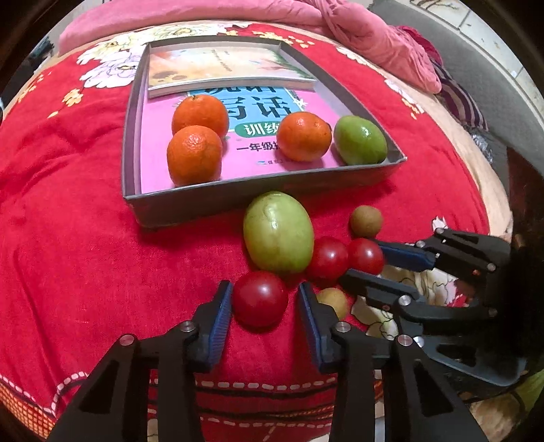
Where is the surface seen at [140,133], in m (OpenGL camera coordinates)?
(-0.103, 0.080, -0.133)

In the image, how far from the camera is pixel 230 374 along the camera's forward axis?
0.10 m

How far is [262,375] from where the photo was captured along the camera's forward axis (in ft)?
0.33

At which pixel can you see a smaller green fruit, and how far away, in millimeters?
(360,139), 141 millimeters

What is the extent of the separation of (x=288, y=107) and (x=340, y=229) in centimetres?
13.7

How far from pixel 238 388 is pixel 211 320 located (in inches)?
2.04

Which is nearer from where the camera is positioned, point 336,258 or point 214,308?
point 214,308

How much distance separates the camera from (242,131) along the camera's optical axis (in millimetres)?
158

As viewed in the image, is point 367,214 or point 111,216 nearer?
point 111,216

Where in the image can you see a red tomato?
[260,299]

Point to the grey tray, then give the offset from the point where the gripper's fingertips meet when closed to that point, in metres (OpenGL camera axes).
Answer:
(238, 196), offset (-0.016, 0.055, 0.014)

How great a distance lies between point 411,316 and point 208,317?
0.10m

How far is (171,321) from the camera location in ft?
0.32

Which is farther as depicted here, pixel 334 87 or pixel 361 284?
pixel 334 87

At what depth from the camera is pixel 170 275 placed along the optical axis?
10.7cm

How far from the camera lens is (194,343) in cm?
6.9

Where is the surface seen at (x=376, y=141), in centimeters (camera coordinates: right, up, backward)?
(8.9, 7.4, -14.2)

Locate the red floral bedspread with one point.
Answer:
(85, 255)

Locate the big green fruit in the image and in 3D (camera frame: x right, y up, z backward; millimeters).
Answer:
(278,233), at (5, 0, -105)

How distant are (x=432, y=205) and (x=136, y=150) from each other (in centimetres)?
29.7

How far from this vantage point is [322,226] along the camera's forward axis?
14.7 cm

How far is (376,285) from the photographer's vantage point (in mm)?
113
